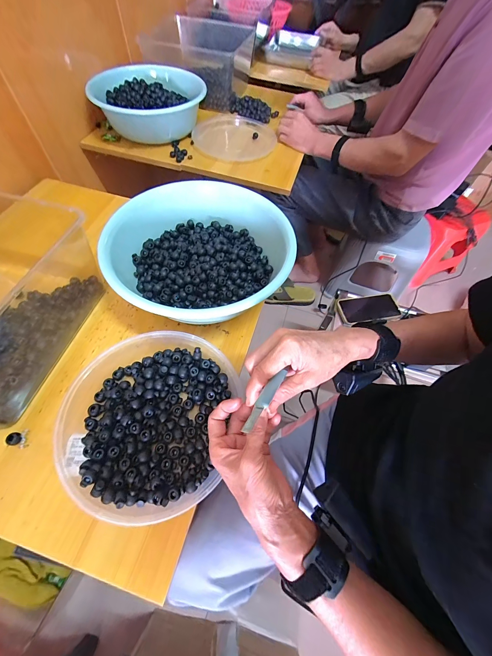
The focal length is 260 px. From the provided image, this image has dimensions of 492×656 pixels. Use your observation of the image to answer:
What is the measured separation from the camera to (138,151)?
704 millimetres

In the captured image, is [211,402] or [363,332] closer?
[363,332]

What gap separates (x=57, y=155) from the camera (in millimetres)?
648

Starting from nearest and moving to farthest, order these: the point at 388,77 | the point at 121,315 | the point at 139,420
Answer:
the point at 139,420, the point at 121,315, the point at 388,77

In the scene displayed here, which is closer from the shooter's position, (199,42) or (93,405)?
(93,405)

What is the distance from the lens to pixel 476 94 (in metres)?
0.494

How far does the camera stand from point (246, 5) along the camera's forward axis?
1006 mm

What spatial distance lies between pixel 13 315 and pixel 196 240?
31.7 centimetres

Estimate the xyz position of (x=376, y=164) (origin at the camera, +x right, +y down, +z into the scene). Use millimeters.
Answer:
(323, -406, 647)

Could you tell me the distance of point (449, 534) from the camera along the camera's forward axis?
19.4 cm

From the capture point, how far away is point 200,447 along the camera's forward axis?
0.337 m

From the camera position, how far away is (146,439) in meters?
0.328

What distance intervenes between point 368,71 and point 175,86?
0.783 meters

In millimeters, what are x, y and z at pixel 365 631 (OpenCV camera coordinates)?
(99, 251, 216)

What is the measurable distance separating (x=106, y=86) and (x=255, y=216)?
593 mm

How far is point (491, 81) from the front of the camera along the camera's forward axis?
0.479 metres

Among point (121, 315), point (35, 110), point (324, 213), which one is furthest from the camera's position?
point (324, 213)

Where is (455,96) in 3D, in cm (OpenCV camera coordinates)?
(40.4, -44.5, 50.4)

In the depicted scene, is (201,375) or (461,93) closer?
(201,375)

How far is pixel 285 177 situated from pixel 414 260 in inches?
20.24

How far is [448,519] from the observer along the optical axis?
19.6cm

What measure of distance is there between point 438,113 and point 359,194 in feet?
0.819

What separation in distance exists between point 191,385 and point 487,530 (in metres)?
0.320
